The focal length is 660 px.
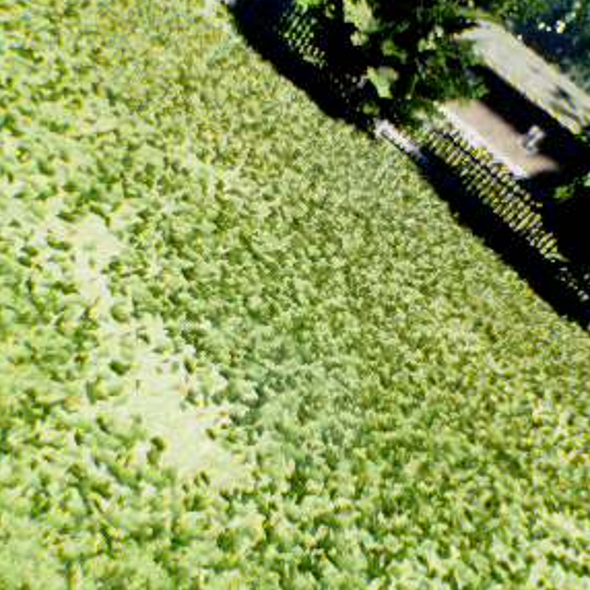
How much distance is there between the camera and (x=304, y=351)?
5.37m

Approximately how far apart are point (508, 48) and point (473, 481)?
3864 centimetres

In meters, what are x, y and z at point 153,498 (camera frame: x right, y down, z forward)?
(-0.65, 0.95, 3.20)

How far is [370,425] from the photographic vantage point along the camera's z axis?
513cm

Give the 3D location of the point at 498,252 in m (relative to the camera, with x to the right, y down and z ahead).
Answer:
(4.81, -1.02, 15.25)

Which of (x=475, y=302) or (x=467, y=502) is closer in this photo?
(x=467, y=502)

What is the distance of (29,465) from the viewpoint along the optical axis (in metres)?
3.05

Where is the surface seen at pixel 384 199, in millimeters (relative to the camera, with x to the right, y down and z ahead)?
(1688, -1792, 12034)

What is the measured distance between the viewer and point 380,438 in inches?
202

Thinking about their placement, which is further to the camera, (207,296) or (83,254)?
(207,296)

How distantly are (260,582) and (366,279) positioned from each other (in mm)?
4822

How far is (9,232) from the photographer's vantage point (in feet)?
14.1

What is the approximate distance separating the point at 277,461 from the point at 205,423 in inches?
19.8

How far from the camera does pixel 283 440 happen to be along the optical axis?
4405mm

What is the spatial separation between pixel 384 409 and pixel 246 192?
3182 millimetres

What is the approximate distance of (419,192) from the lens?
1473 centimetres

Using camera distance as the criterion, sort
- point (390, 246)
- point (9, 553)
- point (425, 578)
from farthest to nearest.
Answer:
1. point (390, 246)
2. point (425, 578)
3. point (9, 553)

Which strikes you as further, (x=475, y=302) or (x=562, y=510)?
(x=475, y=302)

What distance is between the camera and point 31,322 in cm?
370

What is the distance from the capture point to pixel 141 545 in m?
3.07

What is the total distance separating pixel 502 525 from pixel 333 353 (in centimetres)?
191

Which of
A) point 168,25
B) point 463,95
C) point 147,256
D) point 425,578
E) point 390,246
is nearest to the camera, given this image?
point 425,578

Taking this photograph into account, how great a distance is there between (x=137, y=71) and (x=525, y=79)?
3300 cm
